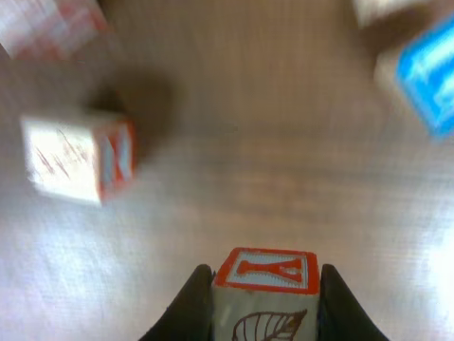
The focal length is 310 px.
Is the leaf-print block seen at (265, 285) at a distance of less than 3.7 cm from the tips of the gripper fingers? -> yes
